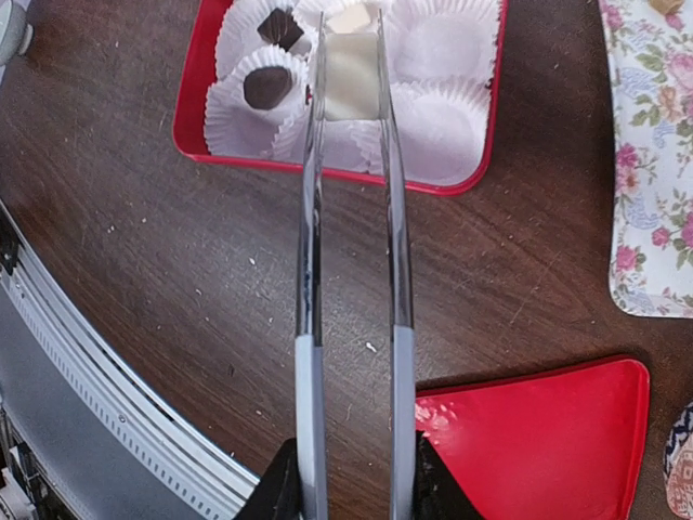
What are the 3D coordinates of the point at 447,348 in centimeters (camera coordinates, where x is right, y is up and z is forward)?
(6.3, -5.9, 23.0)

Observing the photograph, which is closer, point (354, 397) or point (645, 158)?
point (645, 158)

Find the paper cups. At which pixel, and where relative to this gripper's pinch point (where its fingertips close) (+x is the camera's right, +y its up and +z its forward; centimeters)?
(433, 120), offset (4.5, 13.3, 10.6)

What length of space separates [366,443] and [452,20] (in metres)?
0.301

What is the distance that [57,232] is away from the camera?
1.123 feet

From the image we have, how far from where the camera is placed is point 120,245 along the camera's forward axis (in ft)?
1.003

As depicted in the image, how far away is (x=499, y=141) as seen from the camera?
203 millimetres

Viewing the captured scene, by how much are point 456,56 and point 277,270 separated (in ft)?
0.609

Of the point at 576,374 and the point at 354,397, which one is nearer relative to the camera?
the point at 576,374

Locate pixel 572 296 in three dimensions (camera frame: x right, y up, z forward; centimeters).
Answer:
(13.9, -2.5, 20.2)

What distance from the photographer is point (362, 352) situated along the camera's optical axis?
0.248 meters

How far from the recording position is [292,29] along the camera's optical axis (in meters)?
0.214

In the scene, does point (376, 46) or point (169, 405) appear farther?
point (169, 405)

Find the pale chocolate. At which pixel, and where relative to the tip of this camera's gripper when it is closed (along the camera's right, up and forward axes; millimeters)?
(351, 75), offset (-2, 119, 27)

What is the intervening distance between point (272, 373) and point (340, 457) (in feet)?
0.291

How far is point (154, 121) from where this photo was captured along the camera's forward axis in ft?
0.903

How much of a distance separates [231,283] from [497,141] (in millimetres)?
213

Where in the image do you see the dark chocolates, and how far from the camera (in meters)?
(266,87), 0.220 meters

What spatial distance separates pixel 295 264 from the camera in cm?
25.3

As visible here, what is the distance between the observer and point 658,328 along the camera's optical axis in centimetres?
18.5

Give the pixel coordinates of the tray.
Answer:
[649, 163]
